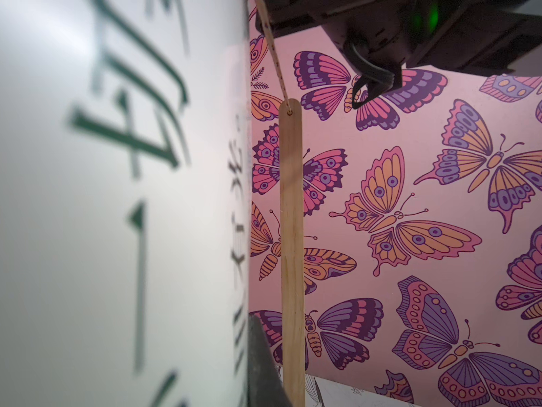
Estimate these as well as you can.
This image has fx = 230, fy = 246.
Operator: Checking: how far is pixel (x=412, y=112) from my camera right now (inches)? Leave out the unit.
Robot: 19.9
Operator: Estimate how far pixel (x=412, y=112) lies from pixel (x=327, y=85) in the physical scene. Measure in inches. Leave out the unit.
Robot: 7.4
Operator: Depth estimate for pixel (x=476, y=77), please. Measure in inches. Leave out the unit.
Robot: 18.8
